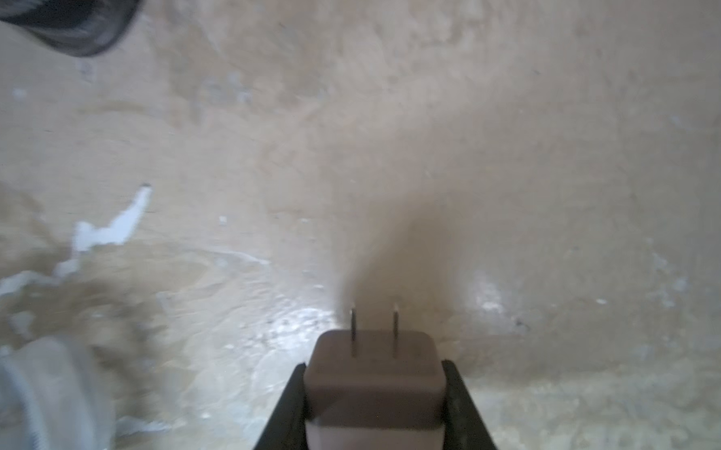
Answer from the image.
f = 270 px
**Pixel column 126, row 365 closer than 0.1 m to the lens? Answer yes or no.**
No

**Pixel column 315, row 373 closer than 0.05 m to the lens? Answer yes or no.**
No

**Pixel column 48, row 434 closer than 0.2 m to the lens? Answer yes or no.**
Yes

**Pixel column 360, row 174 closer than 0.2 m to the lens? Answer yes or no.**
Yes

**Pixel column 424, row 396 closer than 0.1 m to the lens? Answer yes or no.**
Yes

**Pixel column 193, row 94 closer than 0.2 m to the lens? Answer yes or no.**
Yes

